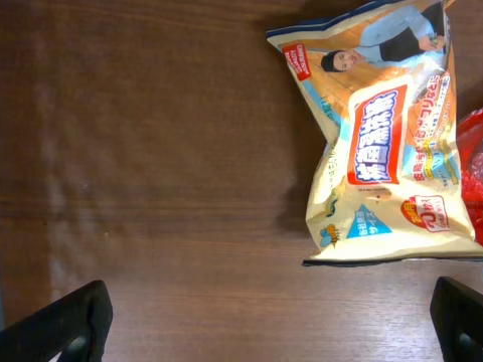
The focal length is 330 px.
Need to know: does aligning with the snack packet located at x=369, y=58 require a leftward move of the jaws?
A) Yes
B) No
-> B
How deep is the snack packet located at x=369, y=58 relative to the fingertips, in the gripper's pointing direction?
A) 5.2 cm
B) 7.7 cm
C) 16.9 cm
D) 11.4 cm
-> C
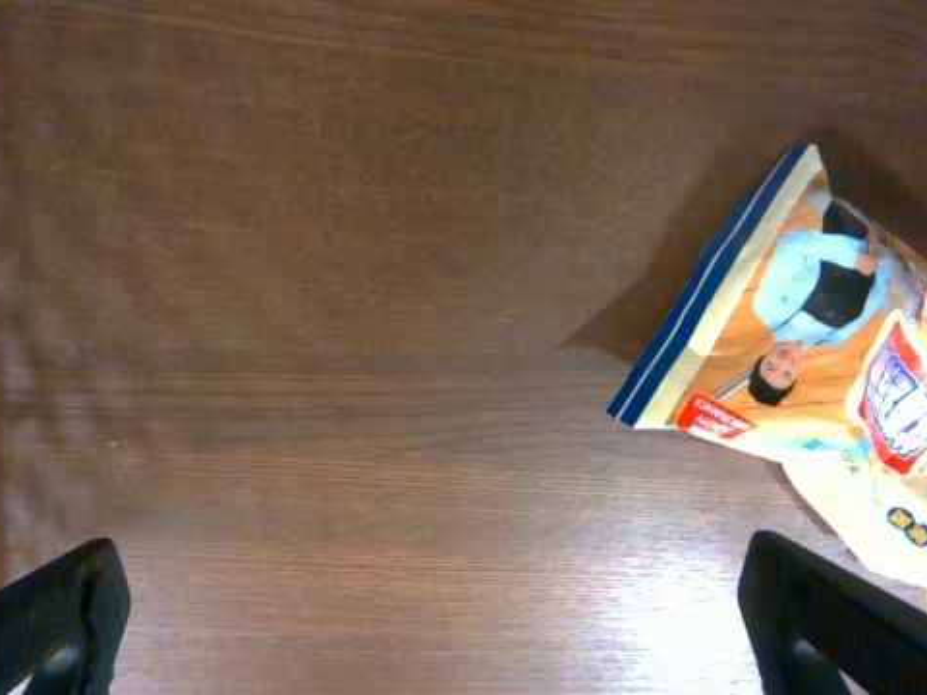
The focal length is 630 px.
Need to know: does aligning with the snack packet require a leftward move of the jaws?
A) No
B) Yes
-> A
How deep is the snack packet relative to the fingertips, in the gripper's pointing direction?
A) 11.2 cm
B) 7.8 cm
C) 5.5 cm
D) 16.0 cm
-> D
